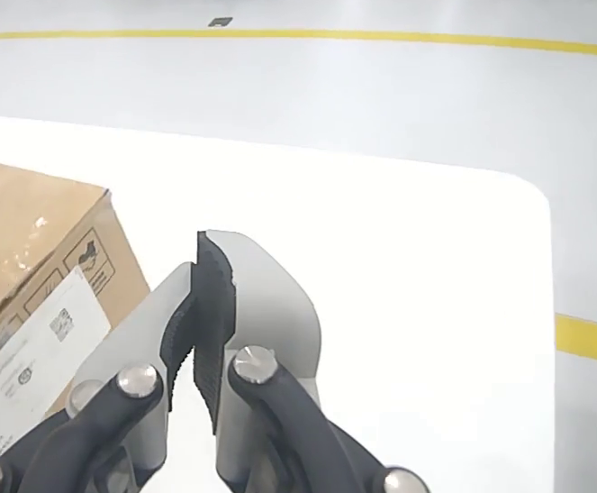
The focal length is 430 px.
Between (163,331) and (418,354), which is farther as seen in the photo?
(418,354)

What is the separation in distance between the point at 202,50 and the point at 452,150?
132.8 centimetres

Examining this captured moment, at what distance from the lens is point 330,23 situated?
223.4 centimetres

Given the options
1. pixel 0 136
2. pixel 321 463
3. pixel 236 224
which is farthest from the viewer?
pixel 0 136

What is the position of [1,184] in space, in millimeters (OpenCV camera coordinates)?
(-224, -48, 288)

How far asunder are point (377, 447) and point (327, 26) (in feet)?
7.414

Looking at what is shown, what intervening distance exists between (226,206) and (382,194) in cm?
17.4

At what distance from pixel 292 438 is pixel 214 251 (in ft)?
0.177

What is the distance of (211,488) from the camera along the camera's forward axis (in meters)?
0.297

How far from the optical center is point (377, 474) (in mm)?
75

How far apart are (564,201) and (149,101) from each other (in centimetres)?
154.9

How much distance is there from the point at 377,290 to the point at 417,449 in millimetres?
142

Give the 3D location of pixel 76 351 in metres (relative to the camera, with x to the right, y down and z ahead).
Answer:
(-0.157, 0.074, 0.277)

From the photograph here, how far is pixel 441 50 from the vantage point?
2.003 metres

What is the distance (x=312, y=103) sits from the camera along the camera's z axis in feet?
5.720

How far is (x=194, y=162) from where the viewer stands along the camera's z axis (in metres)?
0.554

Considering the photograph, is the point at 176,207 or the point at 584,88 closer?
the point at 176,207

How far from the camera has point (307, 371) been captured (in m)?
0.098

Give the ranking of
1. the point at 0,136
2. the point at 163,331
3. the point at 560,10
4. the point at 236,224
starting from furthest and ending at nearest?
the point at 560,10 → the point at 0,136 → the point at 236,224 → the point at 163,331

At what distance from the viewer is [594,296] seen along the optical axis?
1124mm

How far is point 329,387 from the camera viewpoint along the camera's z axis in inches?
13.98

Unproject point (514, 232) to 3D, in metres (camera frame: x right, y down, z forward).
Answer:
(0.205, -0.012, 0.466)

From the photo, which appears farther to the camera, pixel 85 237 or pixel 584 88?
pixel 584 88
